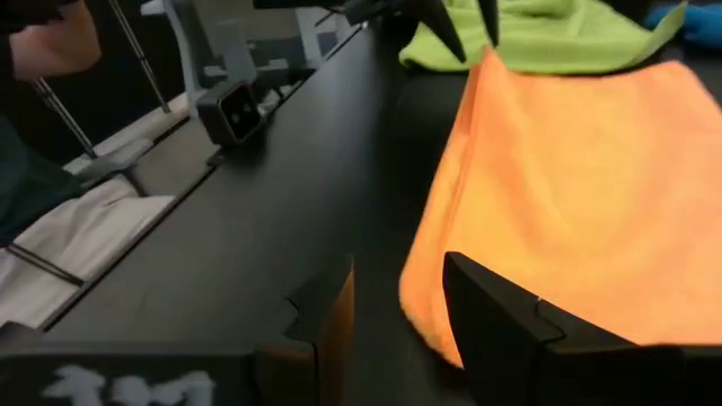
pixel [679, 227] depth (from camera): 20.4 centimetres
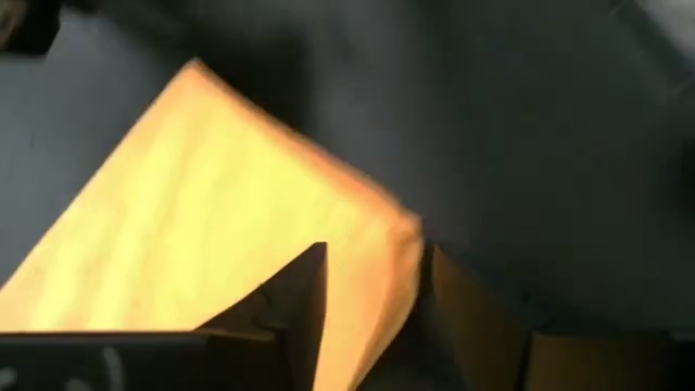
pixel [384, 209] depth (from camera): 16.1 centimetres
